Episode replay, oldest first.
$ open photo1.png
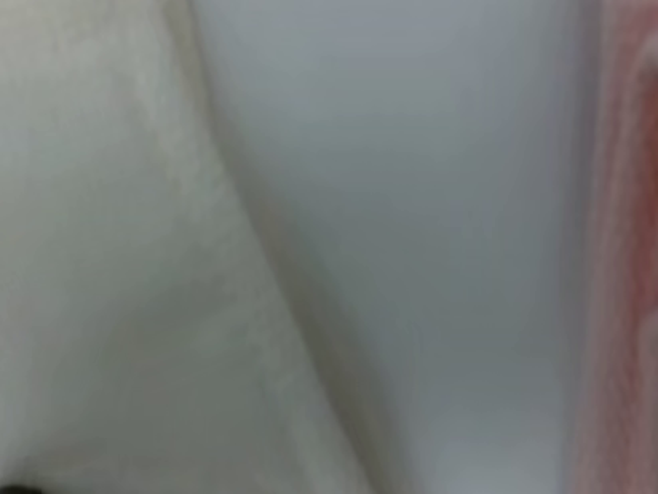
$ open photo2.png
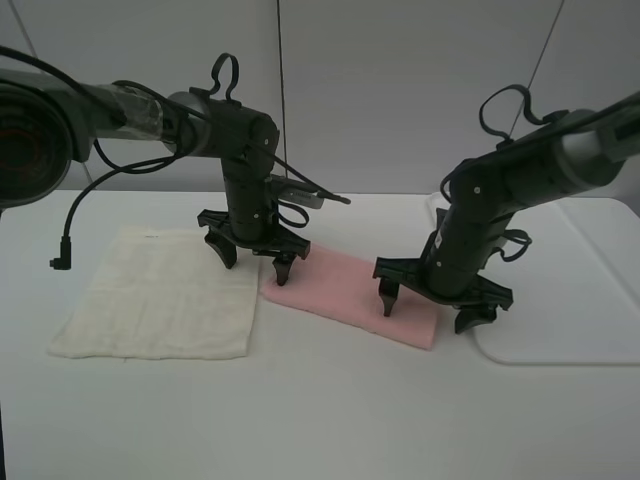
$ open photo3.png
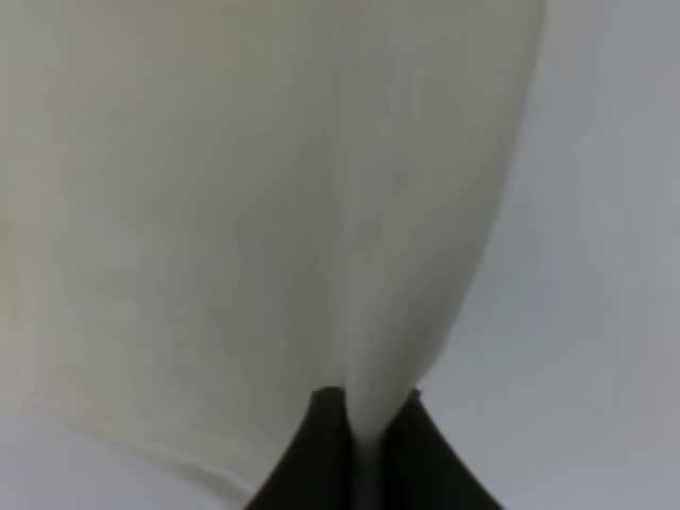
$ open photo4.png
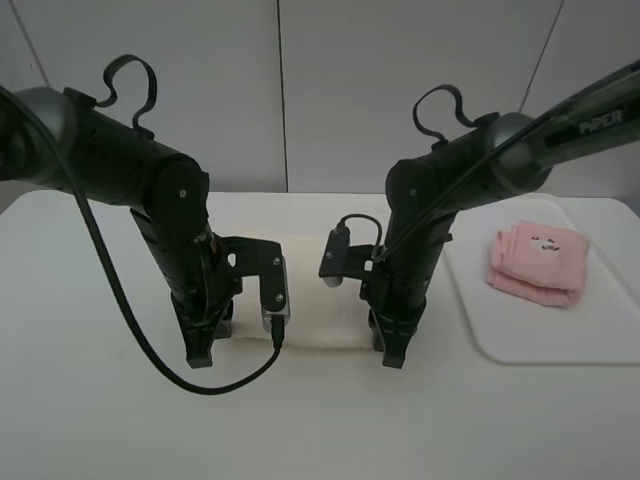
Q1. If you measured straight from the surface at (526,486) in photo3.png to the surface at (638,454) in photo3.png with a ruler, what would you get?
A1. 3.1 cm

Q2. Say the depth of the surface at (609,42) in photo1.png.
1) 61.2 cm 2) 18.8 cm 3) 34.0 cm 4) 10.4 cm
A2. 4

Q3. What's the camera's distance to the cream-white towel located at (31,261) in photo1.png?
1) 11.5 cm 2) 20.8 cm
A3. 1

